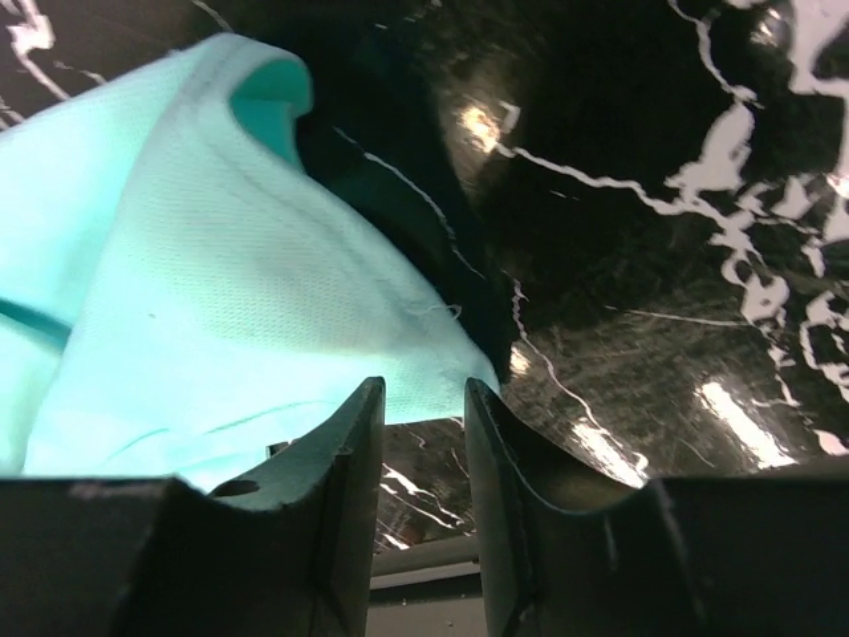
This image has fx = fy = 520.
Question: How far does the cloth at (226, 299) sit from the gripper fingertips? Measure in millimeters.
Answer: around 63 millimeters

